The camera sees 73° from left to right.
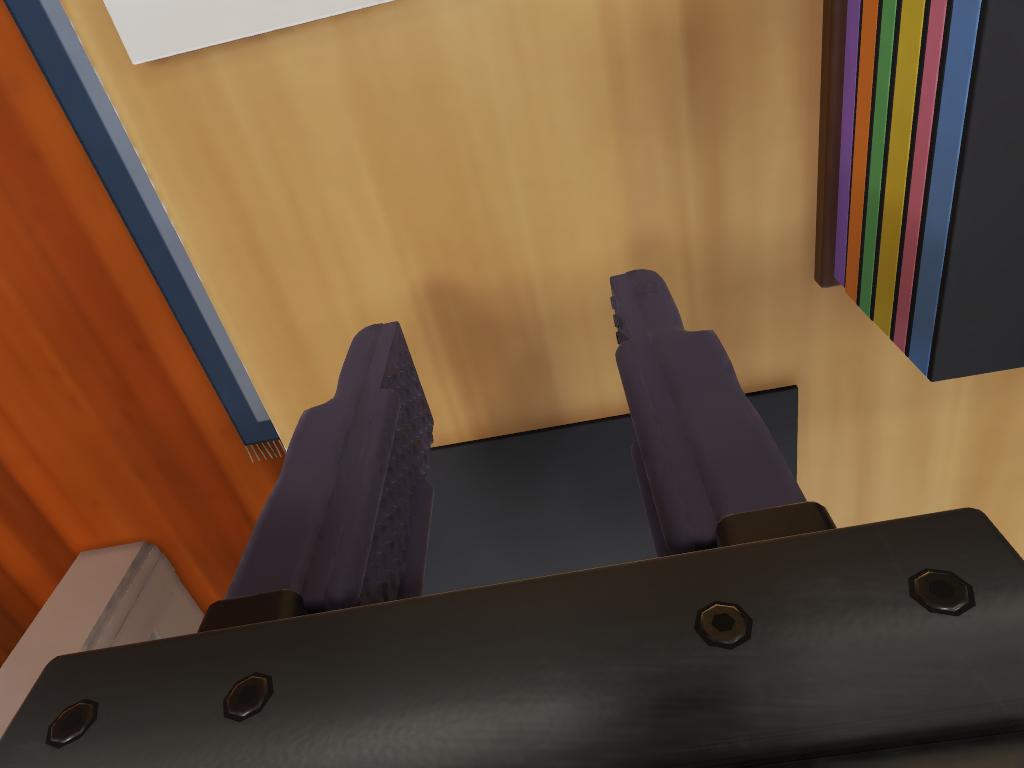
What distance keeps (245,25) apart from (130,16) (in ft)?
0.078

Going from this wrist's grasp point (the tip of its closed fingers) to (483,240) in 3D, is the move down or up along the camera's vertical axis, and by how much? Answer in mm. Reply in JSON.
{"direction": "up", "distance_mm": 30}

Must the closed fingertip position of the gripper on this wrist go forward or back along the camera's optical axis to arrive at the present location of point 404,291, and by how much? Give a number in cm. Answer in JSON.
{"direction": "forward", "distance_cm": 3.4}

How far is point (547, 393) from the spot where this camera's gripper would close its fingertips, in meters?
0.054

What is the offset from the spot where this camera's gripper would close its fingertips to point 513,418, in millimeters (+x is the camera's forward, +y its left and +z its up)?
(57, 0, -17)

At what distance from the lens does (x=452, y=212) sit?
0.576 ft

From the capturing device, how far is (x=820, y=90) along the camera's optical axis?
15.9cm

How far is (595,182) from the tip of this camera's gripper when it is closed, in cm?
5.1

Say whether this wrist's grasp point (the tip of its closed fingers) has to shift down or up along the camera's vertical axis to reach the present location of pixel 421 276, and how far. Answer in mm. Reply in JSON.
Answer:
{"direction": "up", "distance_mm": 22}

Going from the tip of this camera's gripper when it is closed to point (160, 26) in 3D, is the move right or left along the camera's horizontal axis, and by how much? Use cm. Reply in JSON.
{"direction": "left", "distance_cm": 7.6}

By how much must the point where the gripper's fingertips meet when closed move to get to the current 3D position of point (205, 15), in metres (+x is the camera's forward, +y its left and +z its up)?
(-0.008, 0.066, 0.071)

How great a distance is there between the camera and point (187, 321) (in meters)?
1.150

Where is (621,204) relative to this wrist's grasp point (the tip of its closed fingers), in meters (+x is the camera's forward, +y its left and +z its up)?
(0.021, -0.027, 0.038)

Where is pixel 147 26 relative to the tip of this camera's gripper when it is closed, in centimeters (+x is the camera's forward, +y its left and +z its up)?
(-0.7, 7.8, 6.9)

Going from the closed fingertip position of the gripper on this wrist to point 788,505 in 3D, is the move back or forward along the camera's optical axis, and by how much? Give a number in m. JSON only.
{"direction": "back", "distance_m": 0.074}

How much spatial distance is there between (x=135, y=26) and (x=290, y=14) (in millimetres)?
33

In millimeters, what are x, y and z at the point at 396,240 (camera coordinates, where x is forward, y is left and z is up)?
(179, 30, 37)

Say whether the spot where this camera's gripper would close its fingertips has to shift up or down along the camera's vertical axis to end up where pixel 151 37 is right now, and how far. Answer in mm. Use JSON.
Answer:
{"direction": "up", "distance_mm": 67}

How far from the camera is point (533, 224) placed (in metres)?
0.177
